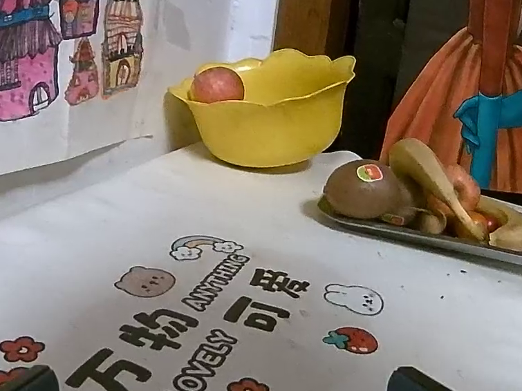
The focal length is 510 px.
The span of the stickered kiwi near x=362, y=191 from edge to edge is 6.7 cm.
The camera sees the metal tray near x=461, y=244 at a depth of 39.4 cm.
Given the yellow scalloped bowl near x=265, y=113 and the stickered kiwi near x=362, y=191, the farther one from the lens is the yellow scalloped bowl.
